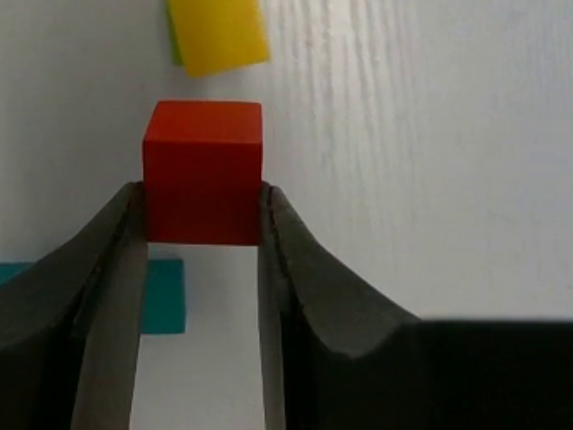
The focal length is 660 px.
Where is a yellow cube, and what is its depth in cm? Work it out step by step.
Location: (219, 26)
Endpoints: (176, 35), (261, 16)
Span in pixels = sqrt((261 - 176)^2 + (35 - 16)^2) = 87 px
True span ≈ 2.5 cm
Distance from the camera = focal length * true span / span in pixels = 660 * 2.5 / 87 = 19.0 cm
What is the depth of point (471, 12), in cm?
23.7
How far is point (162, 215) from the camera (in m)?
0.14
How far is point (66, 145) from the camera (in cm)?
24.5
